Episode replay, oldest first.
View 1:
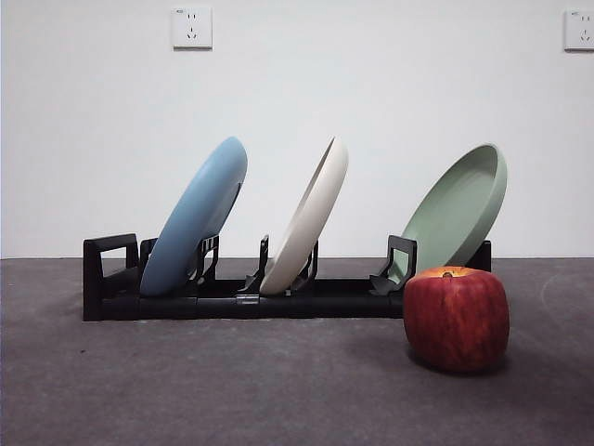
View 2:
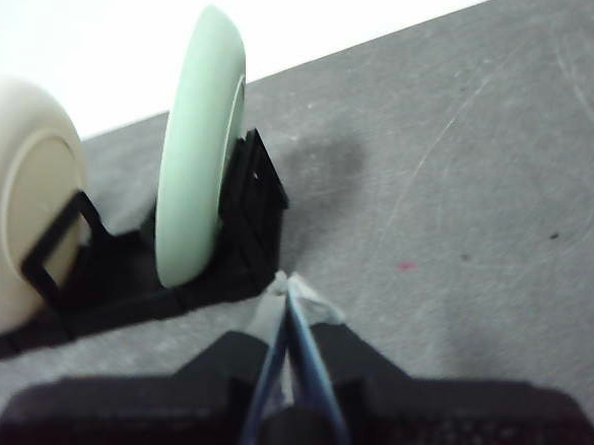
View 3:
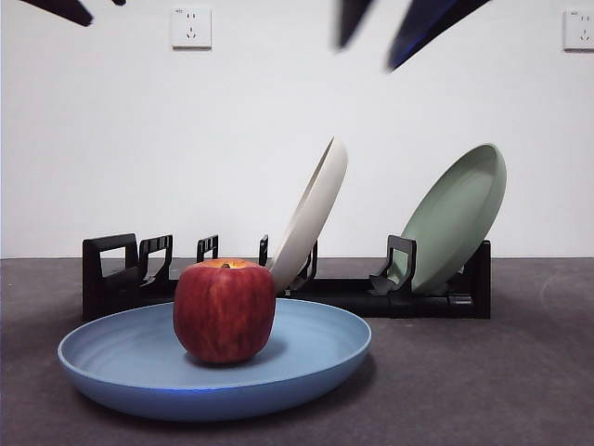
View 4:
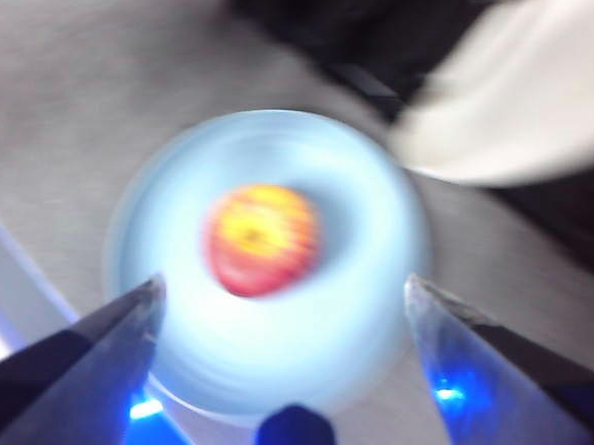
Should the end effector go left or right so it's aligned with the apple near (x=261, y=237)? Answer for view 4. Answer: left
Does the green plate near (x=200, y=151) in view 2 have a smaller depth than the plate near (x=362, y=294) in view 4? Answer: yes
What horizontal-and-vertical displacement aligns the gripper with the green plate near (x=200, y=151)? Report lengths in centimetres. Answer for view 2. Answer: left 4.8; up 0.7
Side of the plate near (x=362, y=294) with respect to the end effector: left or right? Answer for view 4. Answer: right
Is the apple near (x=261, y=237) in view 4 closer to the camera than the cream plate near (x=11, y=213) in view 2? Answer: yes
